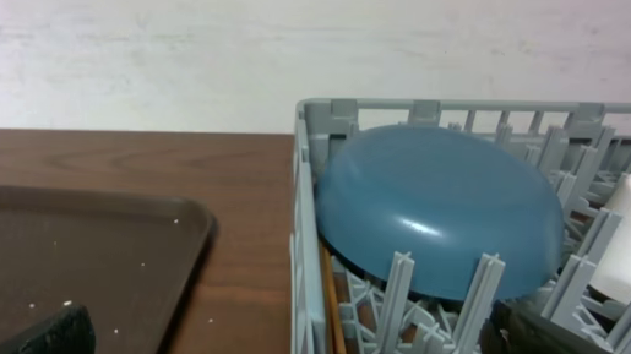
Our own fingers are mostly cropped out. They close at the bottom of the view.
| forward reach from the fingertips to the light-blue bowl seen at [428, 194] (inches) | 7.0 |
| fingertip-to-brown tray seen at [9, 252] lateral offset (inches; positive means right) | -10.0 |
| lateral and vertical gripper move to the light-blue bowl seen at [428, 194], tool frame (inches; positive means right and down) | +3.9, +1.8 |
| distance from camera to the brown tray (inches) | 14.4 |
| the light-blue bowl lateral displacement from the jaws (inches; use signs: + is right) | +3.9 |
